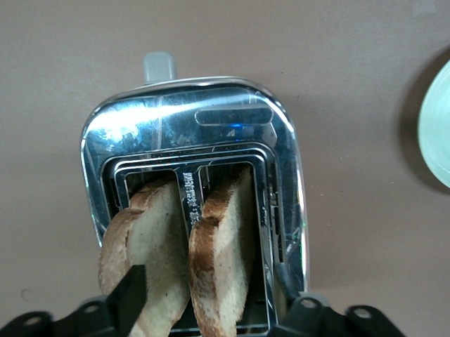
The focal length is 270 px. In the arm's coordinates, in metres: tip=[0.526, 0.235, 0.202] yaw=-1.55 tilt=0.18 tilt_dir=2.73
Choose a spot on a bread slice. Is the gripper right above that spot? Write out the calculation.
Bread slice: at (221, 240)
Where the gripper would land: (210, 274)
Offset right in the image ≈ 0.006 m
Offset up in the image ≈ 0.018 m
Image right, in the arm's axes = (cos(yaw), sin(yaw)) = (cos(-1.55), sin(-1.55)) = (0.021, -1.000)
Image up, in the arm's axes = (-sin(yaw), cos(yaw)) = (1.000, 0.021)
Move = offset right × image right + offset up × image up = 0.006 × (0.021, -1.000) + 0.018 × (1.000, 0.021) = (0.018, -0.006) m
Goal = tip + move = (0.526, 0.235) + (0.018, -0.006) = (0.544, 0.229) m
Length of the move = √(0.018² + (-0.006)²) = 0.019 m
Lined up (within 0.02 m)? 0.019 < 0.02, so yes
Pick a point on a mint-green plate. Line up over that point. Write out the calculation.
Mint-green plate: at (434, 110)
Where the gripper would land: (210, 274)
Offset right in the image ≈ 0.243 m
Offset up in the image ≈ 0.086 m
Image right, in the arm's axes = (cos(yaw), sin(yaw)) = (cos(-1.55), sin(-1.55)) = (0.021, -1.000)
Image up, in the arm's axes = (-sin(yaw), cos(yaw)) = (1.000, 0.021)
Move = offset right × image right + offset up × image up = 0.243 × (0.021, -1.000) + 0.086 × (1.000, 0.021) = (0.091, -0.241) m
Goal = tip + move = (0.526, 0.235) + (0.091, -0.241) = (0.617, -0.006) m
Length of the move = √(0.091² + (-0.241)²) = 0.258 m
Lined up already (within 0.02 m)? 0.258 ≥ 0.02, so no
